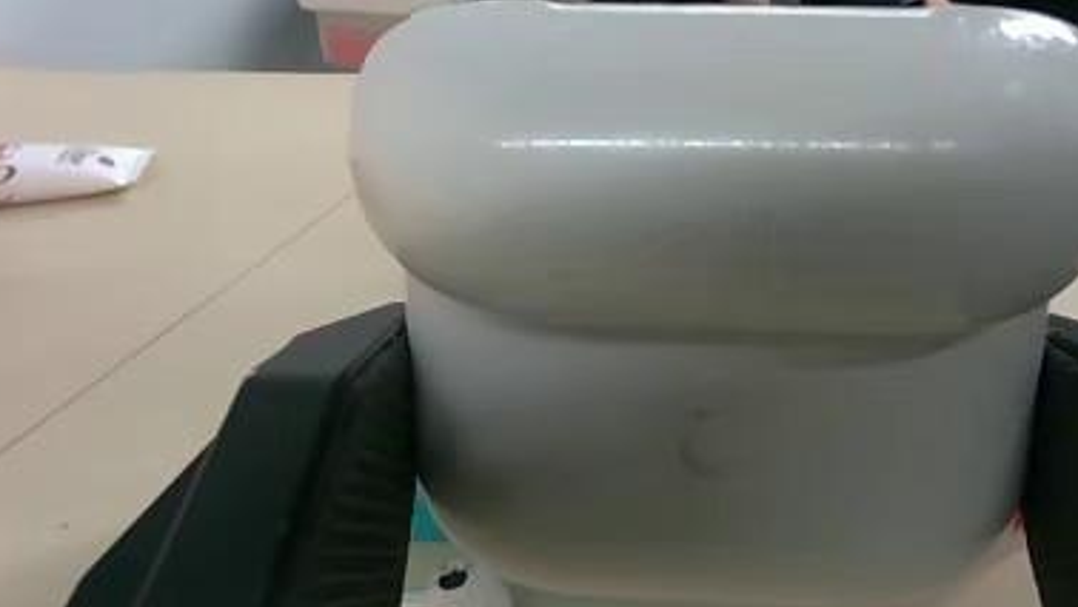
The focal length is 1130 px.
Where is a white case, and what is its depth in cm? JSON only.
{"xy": [740, 312], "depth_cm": 7.8}
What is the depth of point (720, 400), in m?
0.083
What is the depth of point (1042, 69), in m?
0.076
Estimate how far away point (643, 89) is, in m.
0.077
